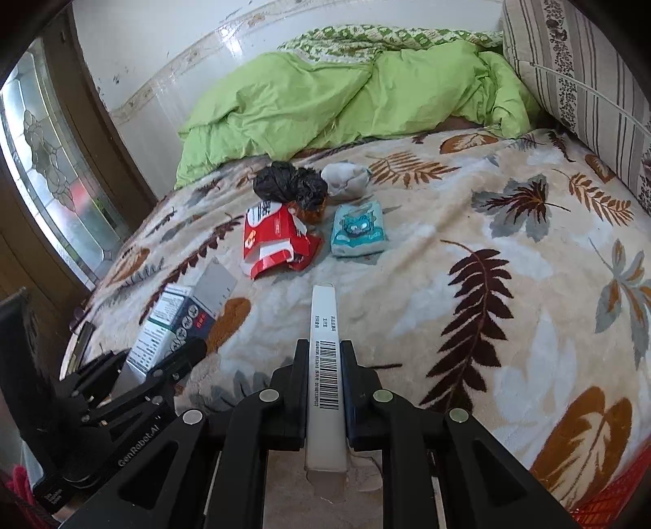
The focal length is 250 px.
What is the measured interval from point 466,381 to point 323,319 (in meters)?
0.100

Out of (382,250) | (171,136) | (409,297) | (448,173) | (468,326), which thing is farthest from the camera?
(171,136)

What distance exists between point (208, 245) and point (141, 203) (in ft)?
3.179

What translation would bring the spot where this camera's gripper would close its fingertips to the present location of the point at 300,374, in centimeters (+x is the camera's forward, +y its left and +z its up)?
(-3.7, 0.9, 0.0)

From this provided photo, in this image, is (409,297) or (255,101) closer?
(409,297)

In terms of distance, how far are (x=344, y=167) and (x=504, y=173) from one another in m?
0.238

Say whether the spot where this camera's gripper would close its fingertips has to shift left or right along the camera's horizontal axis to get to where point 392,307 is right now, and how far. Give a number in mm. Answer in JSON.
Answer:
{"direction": "right", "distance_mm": 54}

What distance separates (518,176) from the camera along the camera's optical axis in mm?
259

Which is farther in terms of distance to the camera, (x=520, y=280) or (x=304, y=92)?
(x=304, y=92)

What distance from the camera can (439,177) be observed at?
1.014 feet

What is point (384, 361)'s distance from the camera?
16.0 centimetres

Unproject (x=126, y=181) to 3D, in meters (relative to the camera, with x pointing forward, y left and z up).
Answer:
(0.852, 0.927, 0.473)

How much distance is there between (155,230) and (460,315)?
70.0 centimetres

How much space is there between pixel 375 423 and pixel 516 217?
0.270 meters

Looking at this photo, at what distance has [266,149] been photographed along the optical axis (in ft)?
1.693

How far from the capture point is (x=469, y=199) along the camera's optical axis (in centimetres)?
24.9

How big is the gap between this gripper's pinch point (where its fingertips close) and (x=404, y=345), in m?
0.066

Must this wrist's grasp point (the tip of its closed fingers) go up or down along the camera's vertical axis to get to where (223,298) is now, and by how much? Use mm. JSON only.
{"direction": "up", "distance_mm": 23}

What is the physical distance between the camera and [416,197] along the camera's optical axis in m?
0.288

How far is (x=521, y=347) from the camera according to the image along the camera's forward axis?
125mm

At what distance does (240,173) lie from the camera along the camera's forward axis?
580mm

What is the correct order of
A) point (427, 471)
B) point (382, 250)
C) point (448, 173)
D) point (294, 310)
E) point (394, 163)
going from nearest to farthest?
point (427, 471)
point (294, 310)
point (382, 250)
point (448, 173)
point (394, 163)

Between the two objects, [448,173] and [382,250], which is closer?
[382,250]

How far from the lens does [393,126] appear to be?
1.558 feet

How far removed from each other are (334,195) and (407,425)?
294mm

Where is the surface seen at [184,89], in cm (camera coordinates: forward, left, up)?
(70.6, 58.4, 81.6)

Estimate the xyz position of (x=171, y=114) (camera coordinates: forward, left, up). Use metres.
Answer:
(0.794, 0.679, 0.753)
